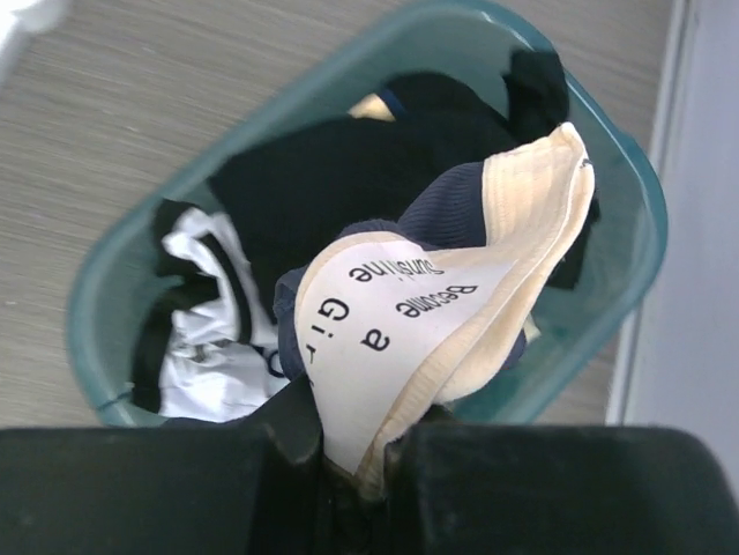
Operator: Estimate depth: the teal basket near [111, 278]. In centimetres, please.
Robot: 27.8 centimeters.
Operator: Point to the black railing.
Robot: No black railing in this image.
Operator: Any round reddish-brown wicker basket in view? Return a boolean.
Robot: False
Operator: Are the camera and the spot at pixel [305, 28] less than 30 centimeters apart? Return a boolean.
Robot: False
